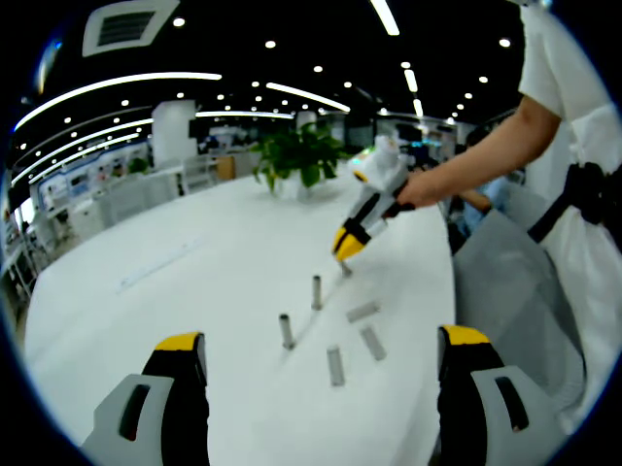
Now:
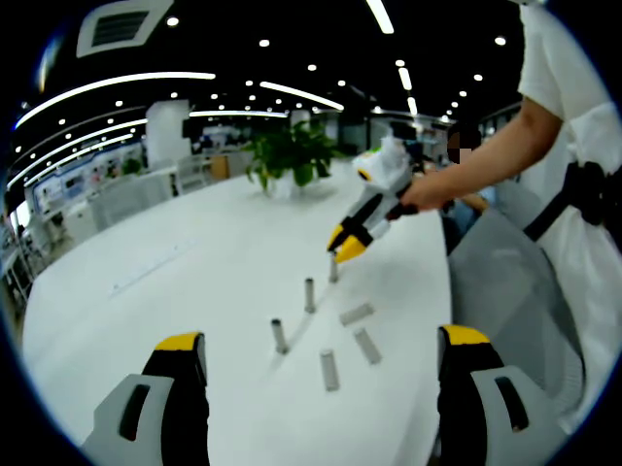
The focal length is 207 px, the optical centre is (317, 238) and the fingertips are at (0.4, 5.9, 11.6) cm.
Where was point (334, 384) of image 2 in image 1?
[339, 379]
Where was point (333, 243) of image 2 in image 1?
[338, 243]
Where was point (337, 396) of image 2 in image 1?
[342, 392]
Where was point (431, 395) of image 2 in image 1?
[431, 394]
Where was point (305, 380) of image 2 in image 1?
[311, 375]
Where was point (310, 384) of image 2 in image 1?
[315, 380]
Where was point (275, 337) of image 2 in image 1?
[282, 332]
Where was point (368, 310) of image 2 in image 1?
[374, 307]
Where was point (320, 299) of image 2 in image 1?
[327, 296]
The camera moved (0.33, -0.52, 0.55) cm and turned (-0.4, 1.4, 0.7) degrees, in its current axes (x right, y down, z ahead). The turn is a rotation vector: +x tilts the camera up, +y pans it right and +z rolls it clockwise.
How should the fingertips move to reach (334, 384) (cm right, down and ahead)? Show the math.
Match in image 1: (339, 379)
Lens distortion: too large to triangulate
Depth by eye ≈ 18.7 cm
Right of the camera ≈ 1.8 cm
Down from the camera ≈ 16.2 cm
From the fingertips = (right, down, depth) - fingertips = (1.8, 16.2, 18.7) - (0.4, 5.9, 11.6) = (1.4, 10.3, 7.1) cm
Between the fingers? no
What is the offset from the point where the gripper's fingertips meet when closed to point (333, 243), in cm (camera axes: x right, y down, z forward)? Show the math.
Match in image 1: (338, 243)
Lens distortion: small
Without the rotation = (338, 243) rotated by (0.4, -1.4, -0.7) degrees = (333, 241)
Parallax in y = 241 - 243 = -2 px, too small to triangulate
Depth by eye ≈ 34.0 cm
Right of the camera = (x - centre x) * depth / focal length = (333 - 317) * 34.0 / 207 = 2.6 cm
Down from the camera = (y - centre y) * depth / focal length = (243 - 238) * 34.0 / 207 = 0.8 cm
From the fingertips = (right, down, depth) - fingertips = (2.6, 0.8, 34.0) - (0.4, 5.9, 11.6) = (2.2, -5.1, 22.4) cm
Between the fingers? no
